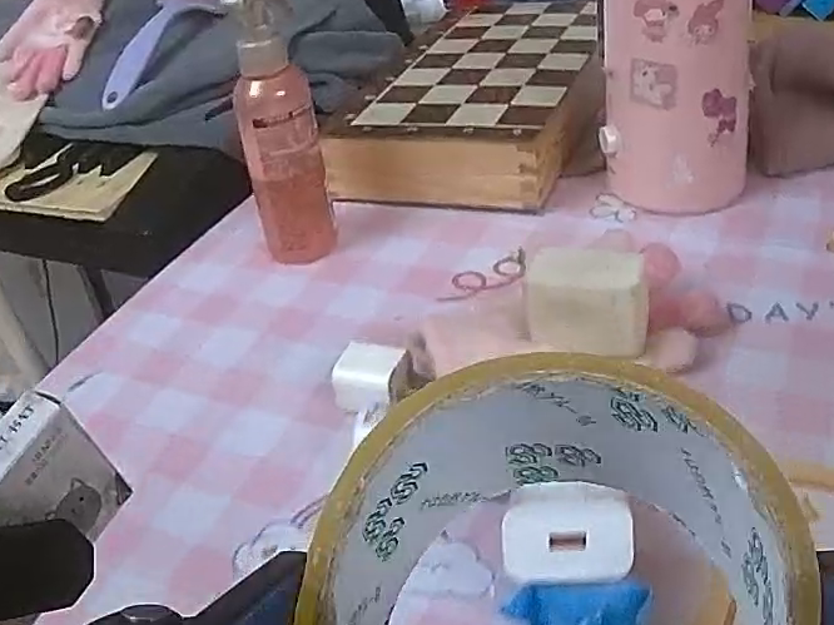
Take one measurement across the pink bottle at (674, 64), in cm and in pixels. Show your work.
True span ≈ 8.0 cm
Edges: (605, 64), (748, 64)
Span in the image = 748 − 605 = 143 px
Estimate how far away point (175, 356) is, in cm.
46.8
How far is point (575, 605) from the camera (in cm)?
30.3
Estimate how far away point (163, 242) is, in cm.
56.9
